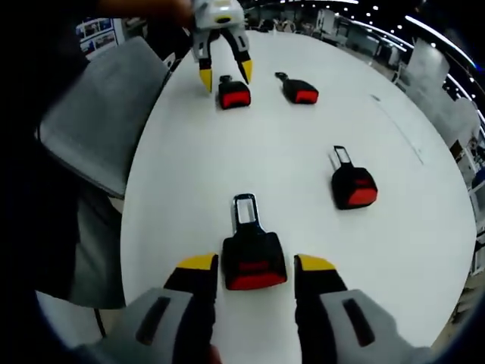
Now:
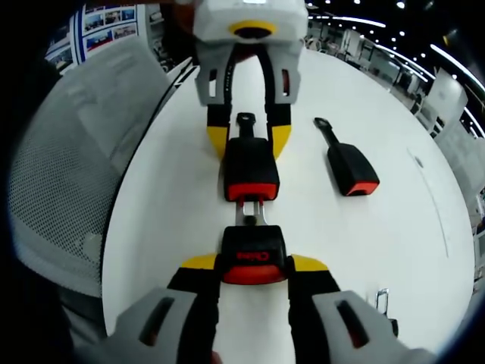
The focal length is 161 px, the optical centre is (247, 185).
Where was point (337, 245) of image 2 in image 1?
[293, 124]
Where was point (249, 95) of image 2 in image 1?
[225, 67]
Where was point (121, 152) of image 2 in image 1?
[142, 108]
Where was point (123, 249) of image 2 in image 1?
[151, 149]
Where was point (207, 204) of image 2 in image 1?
[208, 114]
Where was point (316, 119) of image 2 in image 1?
[276, 73]
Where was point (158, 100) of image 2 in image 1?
[161, 79]
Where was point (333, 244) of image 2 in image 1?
[290, 124]
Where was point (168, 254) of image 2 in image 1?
[185, 139]
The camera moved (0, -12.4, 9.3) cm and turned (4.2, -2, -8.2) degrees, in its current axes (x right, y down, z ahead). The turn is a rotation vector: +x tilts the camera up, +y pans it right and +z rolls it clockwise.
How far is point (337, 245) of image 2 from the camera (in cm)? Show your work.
Match in image 1: (293, 124)
Lens distortion: too large to triangulate
Depth ≈ 13.4 cm
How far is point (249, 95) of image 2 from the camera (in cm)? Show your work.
Match in image 1: (225, 67)
Lens distortion: too large to triangulate
Depth ≈ 28.3 cm
